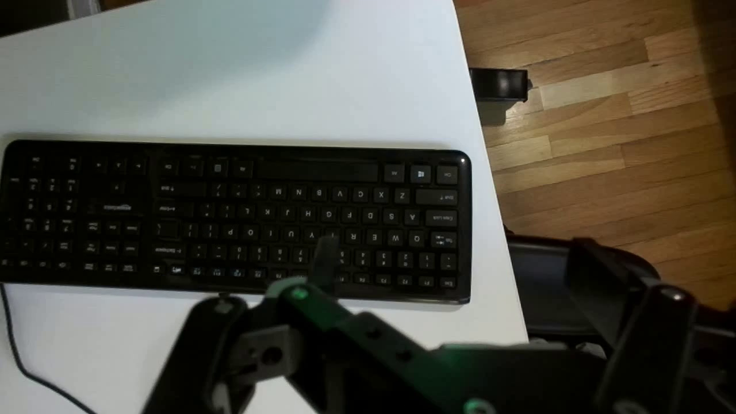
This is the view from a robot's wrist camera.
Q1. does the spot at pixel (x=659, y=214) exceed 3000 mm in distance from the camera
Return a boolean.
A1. false

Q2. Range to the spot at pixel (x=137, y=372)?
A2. 41.2 cm, roughly.

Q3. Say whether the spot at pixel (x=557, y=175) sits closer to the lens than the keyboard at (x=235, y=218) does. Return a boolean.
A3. false

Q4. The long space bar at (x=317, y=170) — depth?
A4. It's roughly 39.0 cm from the lens.

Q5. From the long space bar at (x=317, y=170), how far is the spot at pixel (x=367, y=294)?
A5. Straight line: 12.2 cm.

